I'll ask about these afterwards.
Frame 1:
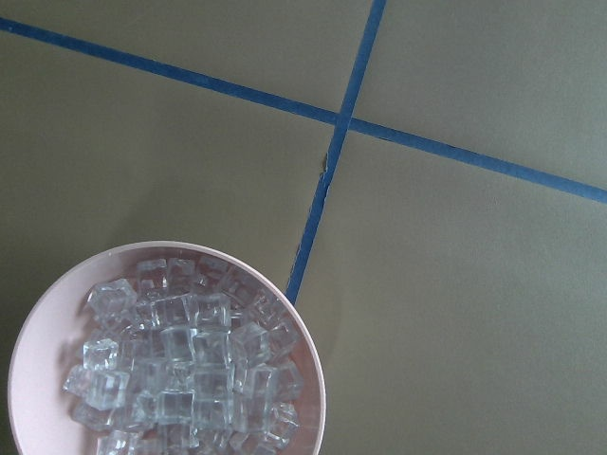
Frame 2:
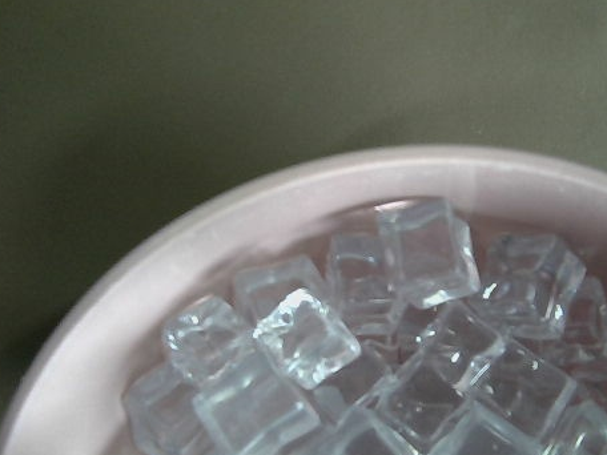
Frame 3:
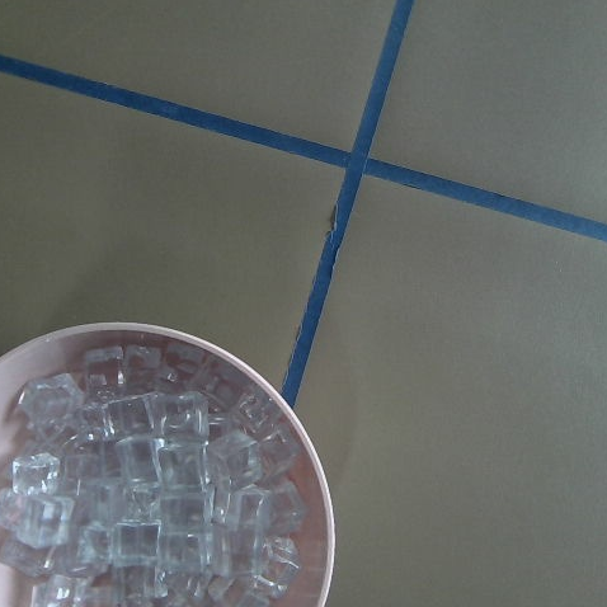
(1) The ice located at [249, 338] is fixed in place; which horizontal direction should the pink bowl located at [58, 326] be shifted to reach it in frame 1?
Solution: right
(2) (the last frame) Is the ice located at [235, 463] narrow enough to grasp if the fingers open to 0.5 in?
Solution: no
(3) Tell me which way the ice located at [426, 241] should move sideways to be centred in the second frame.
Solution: left
